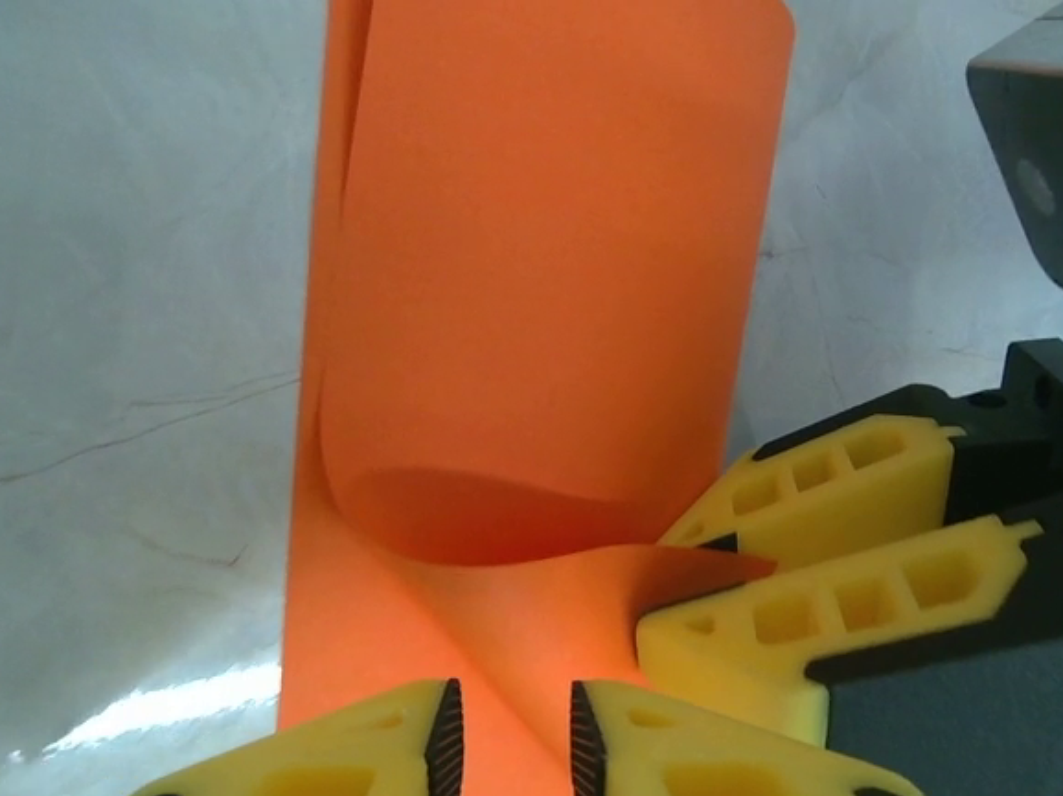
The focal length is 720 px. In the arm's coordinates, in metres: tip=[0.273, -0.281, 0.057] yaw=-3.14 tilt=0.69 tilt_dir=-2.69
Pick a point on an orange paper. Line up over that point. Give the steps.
Orange paper: pixel (543, 170)
Where the gripper would land: (381, 620)
Offset right in the image ~ 0.032 m
Offset up in the image ~ 0.076 m
Image right, in the arm's axes = (cos(yaw), sin(yaw)) = (cos(-3.14), sin(-3.14)) = (-1.000, -0.002)
Image up, in the arm's axes = (-sin(yaw), cos(yaw)) = (0.002, -1.000)
Move = offset right * image right + offset up * image up = 0.032 * (-1.000, -0.002) + 0.076 * (0.002, -1.000) = (-0.032, -0.076) m
New position = tip + move = (0.273, -0.281) + (-0.032, -0.076) = (0.241, -0.357) m
Distance to move = sqrt((-0.032)**2 + (-0.076)**2) = 0.082 m
Lined up before the move (within 0.02 m)? 0.082 >= 0.02, so no
